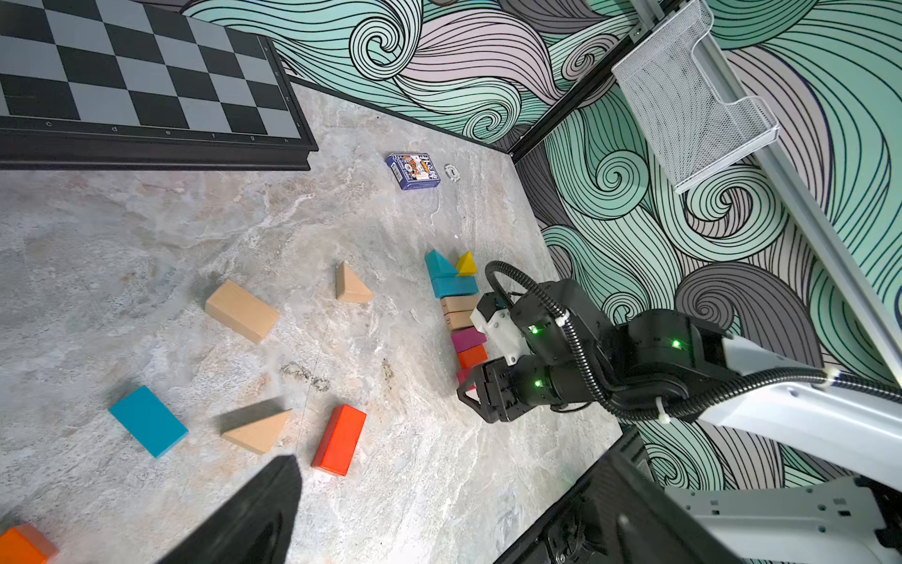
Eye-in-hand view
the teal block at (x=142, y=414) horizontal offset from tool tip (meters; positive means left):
0.238
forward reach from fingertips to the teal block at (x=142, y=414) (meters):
0.117
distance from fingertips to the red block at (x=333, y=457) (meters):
0.266
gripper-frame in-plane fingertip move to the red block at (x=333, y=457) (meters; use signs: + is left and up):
[0.110, -0.193]
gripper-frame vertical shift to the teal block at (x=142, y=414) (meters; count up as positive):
-0.107
